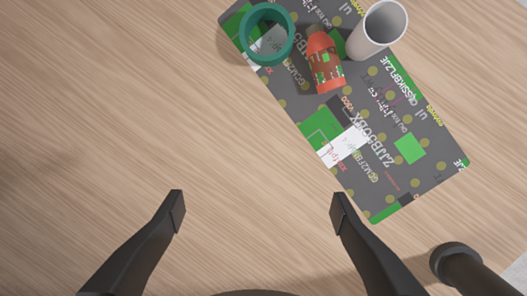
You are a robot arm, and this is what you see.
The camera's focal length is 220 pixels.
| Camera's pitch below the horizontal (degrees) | 81 |
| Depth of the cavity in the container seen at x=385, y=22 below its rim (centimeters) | 10.2 |
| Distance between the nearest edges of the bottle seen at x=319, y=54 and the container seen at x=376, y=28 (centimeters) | 2.3 |
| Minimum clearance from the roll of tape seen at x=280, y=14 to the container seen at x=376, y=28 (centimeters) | 9.5 |
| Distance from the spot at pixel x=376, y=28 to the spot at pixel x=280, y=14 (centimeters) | 16.6 |
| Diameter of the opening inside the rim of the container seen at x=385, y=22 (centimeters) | 5.6 |
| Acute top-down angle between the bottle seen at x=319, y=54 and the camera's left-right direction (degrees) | 71 |
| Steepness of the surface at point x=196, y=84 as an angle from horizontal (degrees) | 0 |
